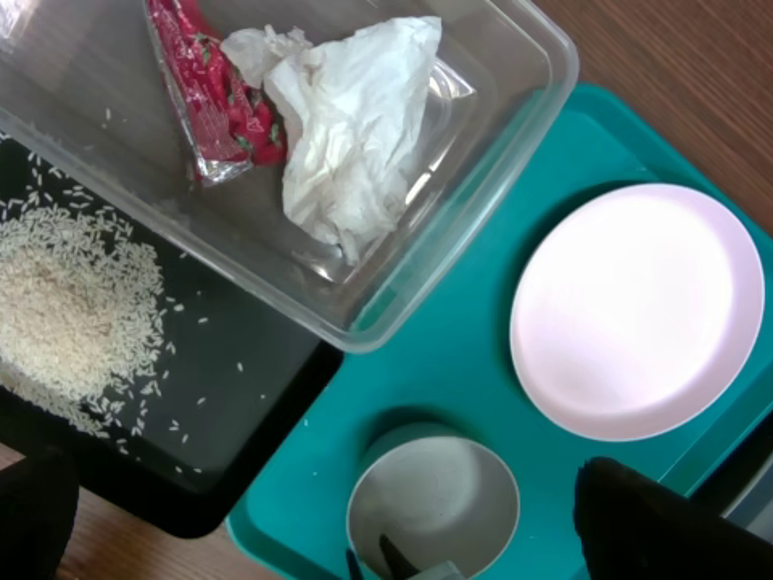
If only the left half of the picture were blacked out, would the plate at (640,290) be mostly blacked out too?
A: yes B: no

B

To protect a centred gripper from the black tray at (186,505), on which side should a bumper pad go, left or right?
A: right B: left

B

